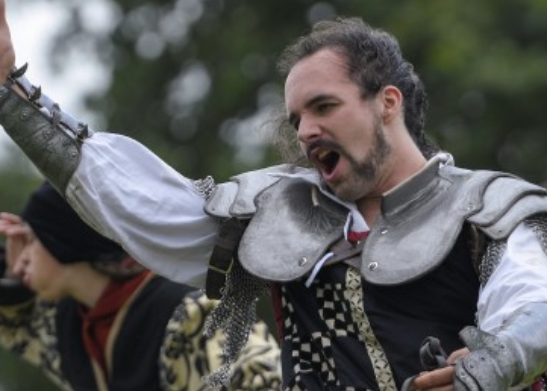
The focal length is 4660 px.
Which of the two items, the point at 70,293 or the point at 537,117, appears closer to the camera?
the point at 70,293

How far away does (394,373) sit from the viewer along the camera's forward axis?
10.9 m

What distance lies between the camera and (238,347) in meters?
12.2

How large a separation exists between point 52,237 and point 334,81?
4.18 m

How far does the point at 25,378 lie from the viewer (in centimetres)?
4020

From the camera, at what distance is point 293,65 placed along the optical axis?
11.8 meters

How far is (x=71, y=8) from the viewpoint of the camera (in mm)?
45301

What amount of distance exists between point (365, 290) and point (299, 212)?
535mm

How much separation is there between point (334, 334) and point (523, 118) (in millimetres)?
23753

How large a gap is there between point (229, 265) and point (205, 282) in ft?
0.88

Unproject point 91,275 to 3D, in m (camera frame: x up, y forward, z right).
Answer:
(-0.27, 15.73, -0.61)

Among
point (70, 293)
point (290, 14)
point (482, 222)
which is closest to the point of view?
point (482, 222)

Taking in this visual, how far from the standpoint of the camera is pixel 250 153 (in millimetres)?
37319

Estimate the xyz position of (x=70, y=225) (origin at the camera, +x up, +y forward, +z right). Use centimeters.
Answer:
(-10, 1555, -68)

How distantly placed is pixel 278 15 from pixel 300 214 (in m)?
30.2

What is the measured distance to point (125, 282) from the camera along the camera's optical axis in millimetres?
15692

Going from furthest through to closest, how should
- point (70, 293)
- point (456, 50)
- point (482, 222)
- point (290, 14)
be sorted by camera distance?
point (290, 14), point (456, 50), point (70, 293), point (482, 222)

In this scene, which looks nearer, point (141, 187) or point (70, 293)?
point (141, 187)

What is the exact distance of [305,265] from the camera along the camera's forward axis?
11194 millimetres

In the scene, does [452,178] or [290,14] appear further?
[290,14]

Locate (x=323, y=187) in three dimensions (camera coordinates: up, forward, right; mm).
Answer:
(21, 11611, 125)

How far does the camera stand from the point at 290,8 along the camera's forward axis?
137ft

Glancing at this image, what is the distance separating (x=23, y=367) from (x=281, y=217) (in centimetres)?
2868
